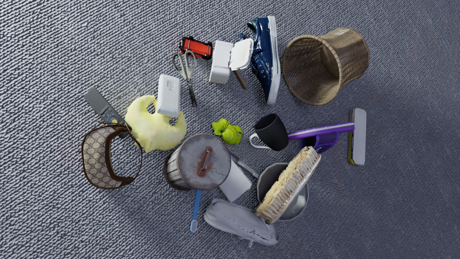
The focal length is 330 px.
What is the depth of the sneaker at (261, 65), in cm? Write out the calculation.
Edges: (260, 17), (268, 104)
Actual span across the view ~ 27.6 cm
Span in pixels = sqrt((268 - 260)**2 + (104 - 17)**2) = 87 px
Distance from the camera = focal length * actual span / span in pixels = 330 * 27.6 / 87 = 104.7 cm
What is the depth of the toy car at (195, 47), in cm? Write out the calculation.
Edges: (179, 43), (212, 51)
Actual span across the view ~ 10.1 cm
Span in pixels = sqrt((212 - 179)**2 + (51 - 43)**2) = 34 px
Distance from the camera = focal length * actual span / span in pixels = 330 * 10.1 / 34 = 98.0 cm
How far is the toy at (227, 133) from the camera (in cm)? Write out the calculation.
Edges: (212, 123), (241, 139)
Actual span across the view ~ 9.8 cm
Span in pixels = sqrt((241 - 212)**2 + (139 - 123)**2) = 33 px
Distance from the camera = focal length * actual span / span in pixels = 330 * 9.8 / 33 = 98.0 cm
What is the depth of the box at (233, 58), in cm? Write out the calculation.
Edges: (224, 41), (224, 84)
Actual span across the view ~ 12.2 cm
Span in pixels = 84 - 41 = 43 px
Distance from the camera = focal length * actual span / span in pixels = 330 * 12.2 / 43 = 93.6 cm
